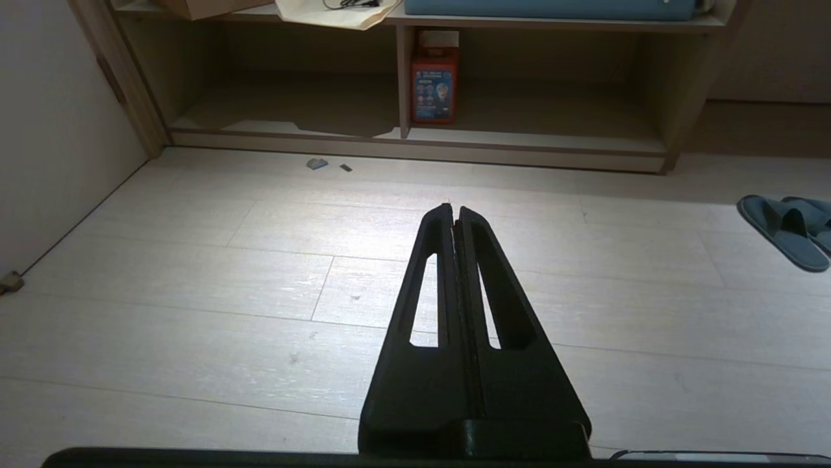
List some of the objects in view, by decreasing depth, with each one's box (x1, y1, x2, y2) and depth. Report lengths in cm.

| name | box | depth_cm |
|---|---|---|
| wooden shelf cabinet | [111, 0, 752, 173] | 151.7 |
| red box | [411, 47, 459, 124] | 127.1 |
| blue slipper | [737, 195, 829, 272] | 108.0 |
| small dark object | [0, 271, 25, 295] | 97.9 |

